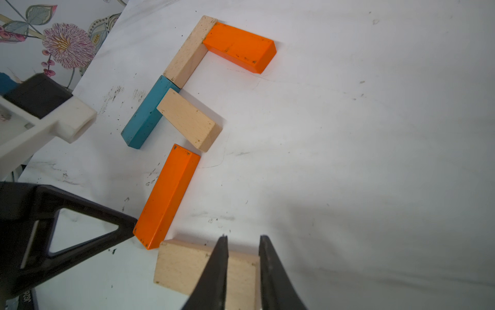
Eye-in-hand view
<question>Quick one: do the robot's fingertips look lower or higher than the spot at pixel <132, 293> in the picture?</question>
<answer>higher</answer>
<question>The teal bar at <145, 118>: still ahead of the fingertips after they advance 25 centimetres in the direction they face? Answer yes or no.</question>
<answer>no</answer>
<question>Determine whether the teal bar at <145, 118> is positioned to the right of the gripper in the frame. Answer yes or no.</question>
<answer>no</answer>
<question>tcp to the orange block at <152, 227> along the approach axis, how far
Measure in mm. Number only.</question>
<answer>46</answer>
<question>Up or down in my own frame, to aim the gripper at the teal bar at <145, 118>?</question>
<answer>up</answer>
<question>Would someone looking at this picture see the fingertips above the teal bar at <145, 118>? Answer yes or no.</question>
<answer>no</answer>
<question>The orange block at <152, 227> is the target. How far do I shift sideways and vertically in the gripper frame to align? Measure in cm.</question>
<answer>8.1 to the left, then 4.1 down</answer>
